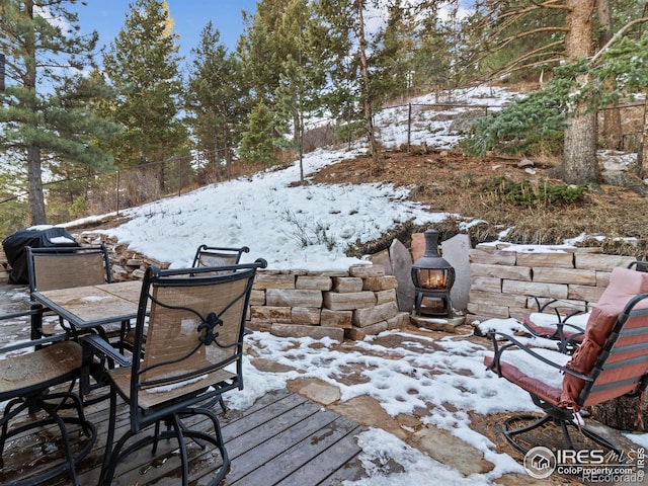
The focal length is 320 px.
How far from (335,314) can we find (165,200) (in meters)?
7.16

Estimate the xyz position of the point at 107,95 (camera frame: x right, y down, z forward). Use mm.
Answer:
(-5468, -3727, 8055)

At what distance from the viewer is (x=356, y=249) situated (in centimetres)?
430

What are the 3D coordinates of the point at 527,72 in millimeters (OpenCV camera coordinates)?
(8418, -7074, 13203)

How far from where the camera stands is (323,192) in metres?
6.28

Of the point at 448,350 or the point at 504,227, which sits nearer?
the point at 448,350

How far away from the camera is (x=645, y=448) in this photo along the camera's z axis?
163 centimetres

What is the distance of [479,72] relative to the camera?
588cm

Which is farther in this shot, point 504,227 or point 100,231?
point 100,231

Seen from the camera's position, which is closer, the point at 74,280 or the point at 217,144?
the point at 74,280

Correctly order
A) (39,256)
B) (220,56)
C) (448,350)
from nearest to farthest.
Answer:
(39,256), (448,350), (220,56)

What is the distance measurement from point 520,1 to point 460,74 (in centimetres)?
130

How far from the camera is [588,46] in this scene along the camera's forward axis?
4734mm

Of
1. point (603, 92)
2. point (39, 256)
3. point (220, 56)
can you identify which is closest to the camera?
point (39, 256)

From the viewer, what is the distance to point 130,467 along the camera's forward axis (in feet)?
4.74

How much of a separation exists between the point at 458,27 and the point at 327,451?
667cm

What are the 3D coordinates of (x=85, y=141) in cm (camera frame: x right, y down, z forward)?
(-622, -265, 830)

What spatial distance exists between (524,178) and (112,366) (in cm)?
586

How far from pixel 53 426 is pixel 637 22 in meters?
7.15

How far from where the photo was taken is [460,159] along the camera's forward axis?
22.1 ft

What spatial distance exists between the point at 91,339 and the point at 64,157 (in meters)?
8.54

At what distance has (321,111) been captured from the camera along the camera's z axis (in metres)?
7.23

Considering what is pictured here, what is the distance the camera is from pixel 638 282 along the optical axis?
1.49m
